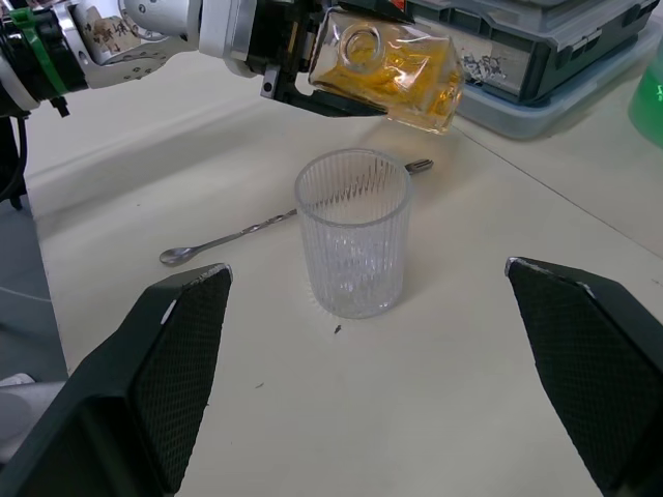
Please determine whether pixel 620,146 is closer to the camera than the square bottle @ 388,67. Nope.
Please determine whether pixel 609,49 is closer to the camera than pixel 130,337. Nope.
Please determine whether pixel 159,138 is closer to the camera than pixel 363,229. Nope.
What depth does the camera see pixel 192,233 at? Approx. 33.9 centimetres.
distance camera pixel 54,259 Approx. 32.6 centimetres.
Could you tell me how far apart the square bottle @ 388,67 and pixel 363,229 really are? Approx. 10.0 centimetres.
